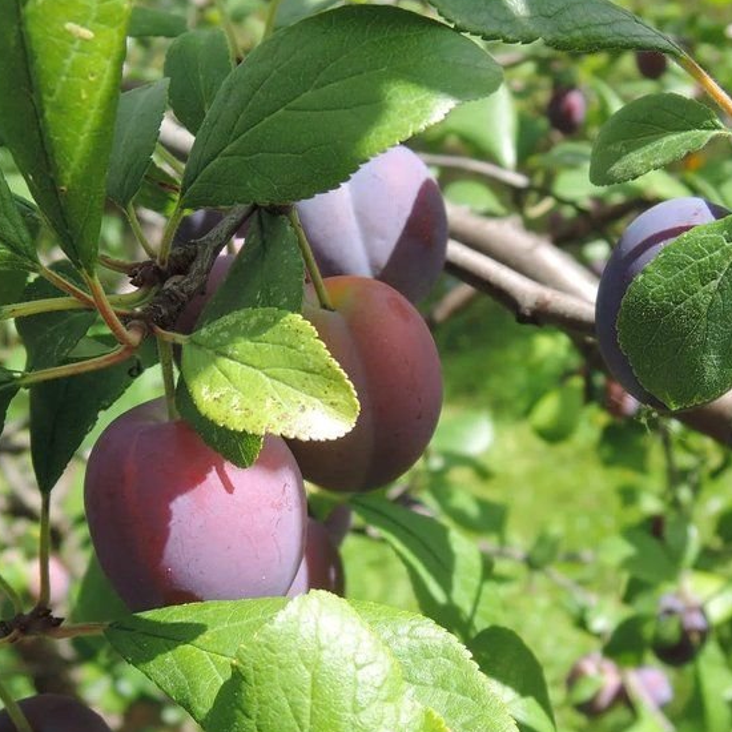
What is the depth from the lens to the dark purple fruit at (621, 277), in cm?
26.1
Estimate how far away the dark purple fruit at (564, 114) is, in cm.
69.8
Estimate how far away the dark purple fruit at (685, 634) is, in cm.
58.9
